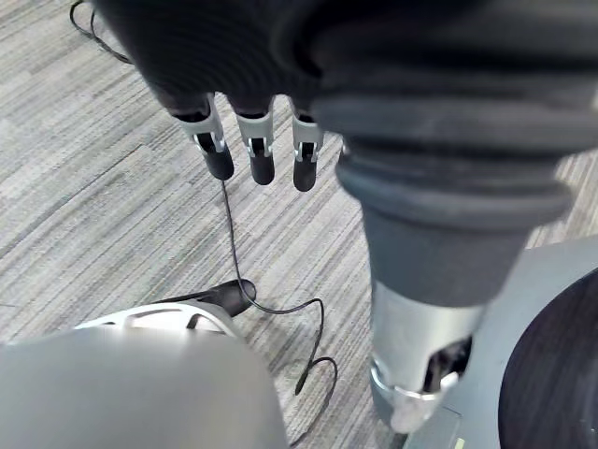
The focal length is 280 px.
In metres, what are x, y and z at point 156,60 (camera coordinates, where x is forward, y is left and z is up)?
(0.068, 0.036, 0.041)

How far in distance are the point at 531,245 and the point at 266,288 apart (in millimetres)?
633

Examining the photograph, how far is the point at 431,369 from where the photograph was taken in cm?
9.2

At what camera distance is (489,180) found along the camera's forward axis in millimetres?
53

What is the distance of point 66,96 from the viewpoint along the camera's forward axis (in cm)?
57.2

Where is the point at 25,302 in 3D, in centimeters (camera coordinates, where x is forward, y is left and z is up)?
(48.6, 48.6, -11.9)

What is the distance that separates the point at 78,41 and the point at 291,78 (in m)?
0.820

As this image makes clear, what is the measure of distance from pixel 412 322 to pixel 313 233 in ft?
1.703

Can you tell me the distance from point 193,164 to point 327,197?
291 mm

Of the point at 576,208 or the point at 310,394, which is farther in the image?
the point at 576,208

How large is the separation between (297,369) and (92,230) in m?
0.463

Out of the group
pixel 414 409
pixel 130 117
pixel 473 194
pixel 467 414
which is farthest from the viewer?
pixel 130 117

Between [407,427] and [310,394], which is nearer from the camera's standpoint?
[407,427]

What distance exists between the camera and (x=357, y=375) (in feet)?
1.768

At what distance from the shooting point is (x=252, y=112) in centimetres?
12.6

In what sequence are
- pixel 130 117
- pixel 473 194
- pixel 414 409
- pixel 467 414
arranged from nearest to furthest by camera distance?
pixel 473 194, pixel 414 409, pixel 467 414, pixel 130 117

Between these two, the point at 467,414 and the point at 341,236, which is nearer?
the point at 467,414

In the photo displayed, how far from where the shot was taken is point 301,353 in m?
0.533

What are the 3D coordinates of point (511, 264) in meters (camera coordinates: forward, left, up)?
(0.068, -0.050, -0.007)

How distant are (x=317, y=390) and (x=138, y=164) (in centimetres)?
55.9

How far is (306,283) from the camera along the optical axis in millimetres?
568

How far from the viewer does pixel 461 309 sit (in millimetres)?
72

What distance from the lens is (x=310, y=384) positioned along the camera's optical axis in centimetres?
52.2
